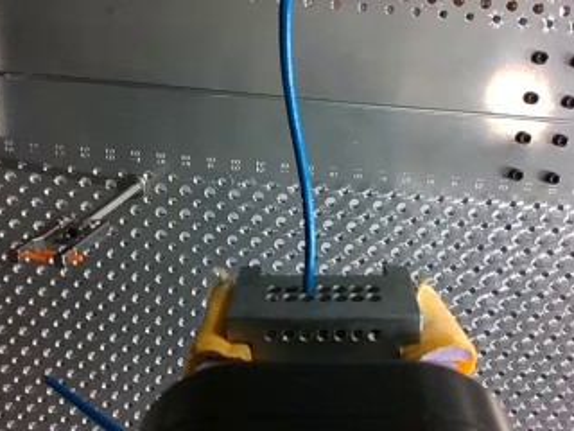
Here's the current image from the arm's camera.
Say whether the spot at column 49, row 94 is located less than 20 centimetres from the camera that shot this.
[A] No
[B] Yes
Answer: [A]
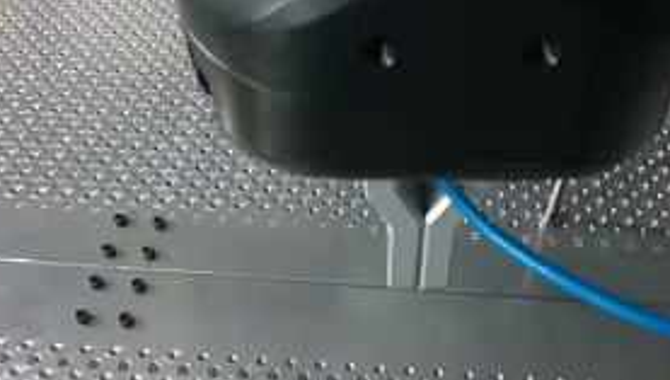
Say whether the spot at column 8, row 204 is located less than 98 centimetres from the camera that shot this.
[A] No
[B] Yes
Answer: [B]
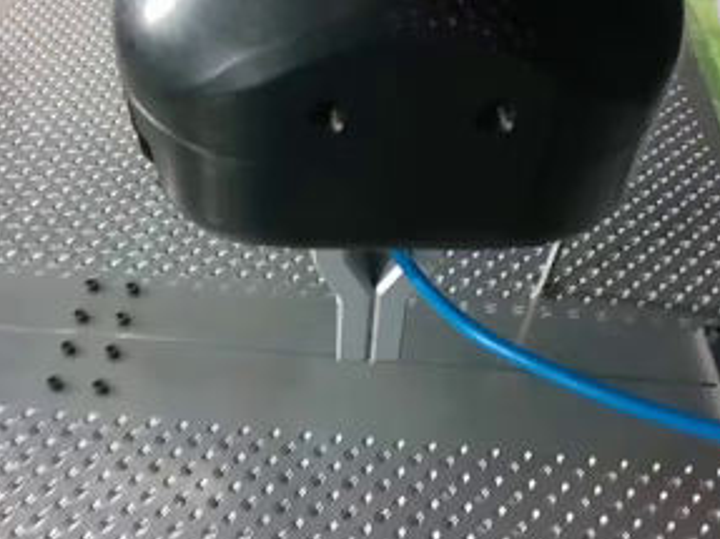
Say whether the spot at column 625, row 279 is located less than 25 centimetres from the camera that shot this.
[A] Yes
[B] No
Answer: [B]
